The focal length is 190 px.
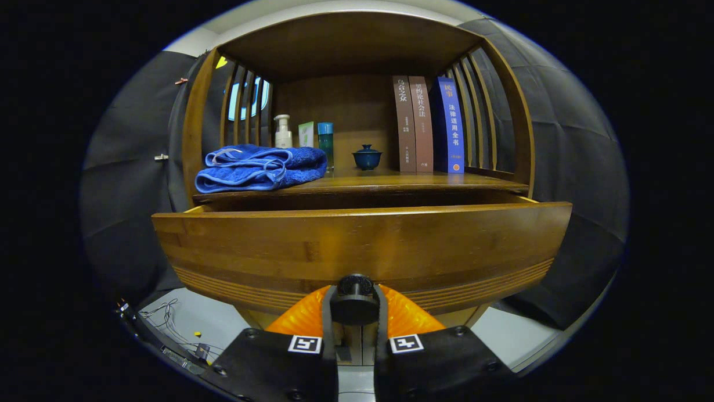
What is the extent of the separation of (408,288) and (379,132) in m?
0.51

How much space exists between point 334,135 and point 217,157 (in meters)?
0.37

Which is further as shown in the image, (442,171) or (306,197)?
(442,171)

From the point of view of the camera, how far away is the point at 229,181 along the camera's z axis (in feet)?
0.72

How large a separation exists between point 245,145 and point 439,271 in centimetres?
39.1

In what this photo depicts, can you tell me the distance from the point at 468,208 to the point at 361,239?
3.65 inches

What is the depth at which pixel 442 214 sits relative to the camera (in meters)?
0.14

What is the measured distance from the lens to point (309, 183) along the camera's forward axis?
26.6 cm

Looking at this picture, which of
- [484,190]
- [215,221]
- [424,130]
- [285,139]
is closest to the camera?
[215,221]

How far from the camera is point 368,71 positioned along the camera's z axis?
46.9 cm

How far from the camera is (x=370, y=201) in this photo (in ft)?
0.72

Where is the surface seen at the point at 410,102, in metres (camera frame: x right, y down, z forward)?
(0.117, -0.251, 0.355)

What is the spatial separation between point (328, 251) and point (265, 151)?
0.20m

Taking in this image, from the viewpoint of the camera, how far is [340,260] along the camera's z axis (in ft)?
0.47

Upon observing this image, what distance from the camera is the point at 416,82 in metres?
0.34

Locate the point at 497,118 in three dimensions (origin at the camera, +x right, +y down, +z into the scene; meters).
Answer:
(0.658, -0.461, 0.623)

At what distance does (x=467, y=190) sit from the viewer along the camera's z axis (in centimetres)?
20.9

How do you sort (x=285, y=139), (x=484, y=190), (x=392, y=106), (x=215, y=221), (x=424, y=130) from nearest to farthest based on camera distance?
(x=215, y=221)
(x=484, y=190)
(x=424, y=130)
(x=285, y=139)
(x=392, y=106)

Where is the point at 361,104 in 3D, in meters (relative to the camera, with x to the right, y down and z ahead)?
(0.013, -0.340, 0.512)

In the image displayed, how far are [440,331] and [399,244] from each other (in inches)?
3.40

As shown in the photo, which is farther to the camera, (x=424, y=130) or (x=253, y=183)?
(x=424, y=130)

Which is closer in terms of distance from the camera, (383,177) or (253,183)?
(253,183)

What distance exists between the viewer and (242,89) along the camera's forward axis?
313mm
